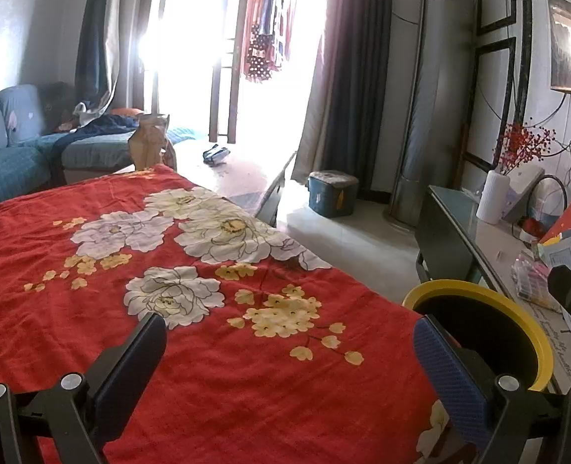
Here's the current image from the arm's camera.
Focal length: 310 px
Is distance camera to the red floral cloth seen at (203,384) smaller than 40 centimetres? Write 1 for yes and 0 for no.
1

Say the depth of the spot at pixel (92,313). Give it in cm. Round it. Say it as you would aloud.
Twenty-six centimetres

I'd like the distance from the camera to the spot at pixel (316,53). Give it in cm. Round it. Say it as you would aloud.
One hundred eighty-three centimetres

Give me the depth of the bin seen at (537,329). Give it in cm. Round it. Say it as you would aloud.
Thirty-five centimetres

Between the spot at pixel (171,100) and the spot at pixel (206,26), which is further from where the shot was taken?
The spot at pixel (171,100)

